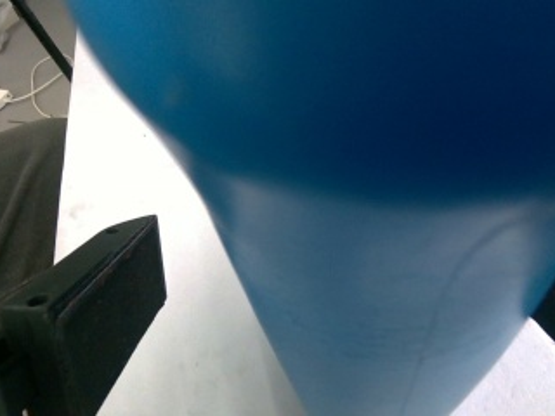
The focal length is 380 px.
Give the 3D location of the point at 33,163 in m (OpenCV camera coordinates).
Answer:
(-0.231, -0.042, 0.372)

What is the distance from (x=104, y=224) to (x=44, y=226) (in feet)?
0.663

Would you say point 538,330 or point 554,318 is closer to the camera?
point 554,318

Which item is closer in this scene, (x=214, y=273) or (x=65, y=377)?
(x=65, y=377)

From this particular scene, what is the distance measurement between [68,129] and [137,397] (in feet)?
0.651

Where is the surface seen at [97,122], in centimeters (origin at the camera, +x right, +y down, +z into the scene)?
(-12.7, -6.1, 27.6)

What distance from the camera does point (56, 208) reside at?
0.380 m

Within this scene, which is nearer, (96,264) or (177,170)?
(96,264)

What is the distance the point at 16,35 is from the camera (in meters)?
1.875

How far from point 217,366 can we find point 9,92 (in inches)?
71.67

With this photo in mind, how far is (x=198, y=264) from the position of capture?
7.63 inches

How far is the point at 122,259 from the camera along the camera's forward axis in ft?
0.255

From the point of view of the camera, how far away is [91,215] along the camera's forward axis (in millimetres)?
224

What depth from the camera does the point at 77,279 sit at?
0.224 feet

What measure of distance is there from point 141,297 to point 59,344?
0.025m

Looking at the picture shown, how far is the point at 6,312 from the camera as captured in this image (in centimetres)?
6.1

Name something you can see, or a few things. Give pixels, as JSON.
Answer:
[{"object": "bottle", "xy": [370, 174]}]

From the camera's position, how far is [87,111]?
0.285m
